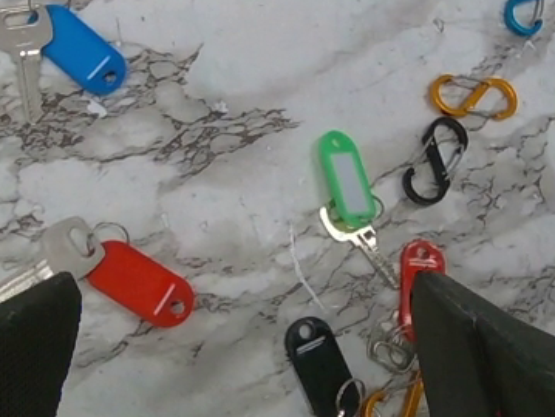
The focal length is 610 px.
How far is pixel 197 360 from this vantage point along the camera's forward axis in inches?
10.02

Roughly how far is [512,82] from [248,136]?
0.155 metres

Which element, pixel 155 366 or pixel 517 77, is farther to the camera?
pixel 517 77

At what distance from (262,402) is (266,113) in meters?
0.131

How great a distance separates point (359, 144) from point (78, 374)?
164 mm

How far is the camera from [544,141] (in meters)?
0.330

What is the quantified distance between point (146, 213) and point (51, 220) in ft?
0.126

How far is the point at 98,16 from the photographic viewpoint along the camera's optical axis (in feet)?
0.894

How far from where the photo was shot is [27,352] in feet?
0.375

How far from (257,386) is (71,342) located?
0.435 ft

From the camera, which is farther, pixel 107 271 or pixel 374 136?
pixel 374 136

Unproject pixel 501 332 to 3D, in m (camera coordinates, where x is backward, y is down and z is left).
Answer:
(-0.101, 0.021, -0.037)

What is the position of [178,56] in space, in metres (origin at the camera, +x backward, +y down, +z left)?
(-0.279, -0.070, 0.046)

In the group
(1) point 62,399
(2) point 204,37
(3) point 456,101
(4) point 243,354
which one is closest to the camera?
(1) point 62,399

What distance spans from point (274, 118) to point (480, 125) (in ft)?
0.370

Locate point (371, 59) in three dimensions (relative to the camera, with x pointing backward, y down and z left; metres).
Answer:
(-0.309, -0.076, -0.048)

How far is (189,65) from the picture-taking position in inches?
11.03

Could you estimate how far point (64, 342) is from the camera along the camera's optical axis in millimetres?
135

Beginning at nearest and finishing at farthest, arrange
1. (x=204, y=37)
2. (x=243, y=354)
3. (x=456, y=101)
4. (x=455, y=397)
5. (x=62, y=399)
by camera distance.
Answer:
(x=455, y=397)
(x=62, y=399)
(x=243, y=354)
(x=204, y=37)
(x=456, y=101)

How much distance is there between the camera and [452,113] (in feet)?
1.019

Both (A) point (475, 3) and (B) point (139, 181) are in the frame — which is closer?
(B) point (139, 181)

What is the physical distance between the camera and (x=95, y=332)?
245 mm

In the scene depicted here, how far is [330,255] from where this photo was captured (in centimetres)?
28.1
